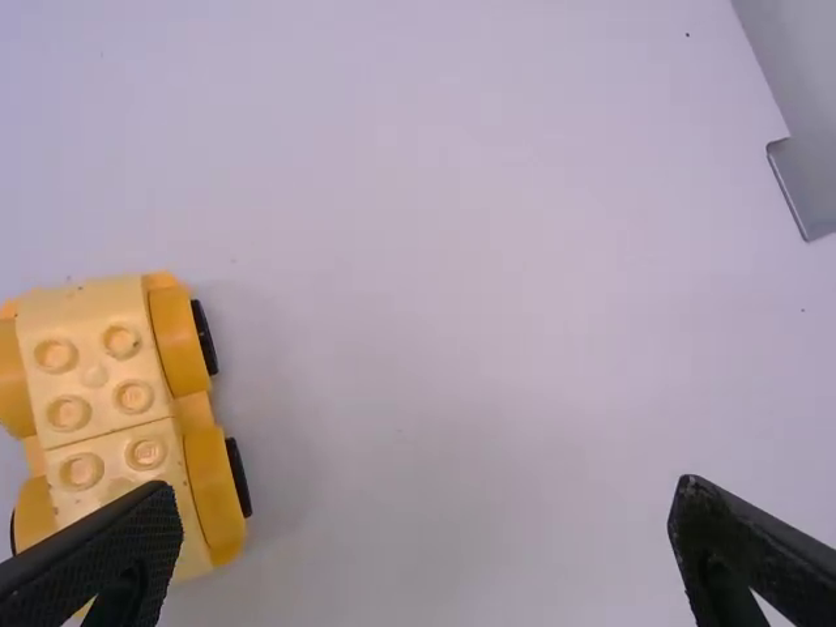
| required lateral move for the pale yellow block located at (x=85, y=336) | Left. |
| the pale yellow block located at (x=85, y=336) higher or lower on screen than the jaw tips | Higher. |
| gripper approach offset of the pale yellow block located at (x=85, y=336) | 5.4 cm. |
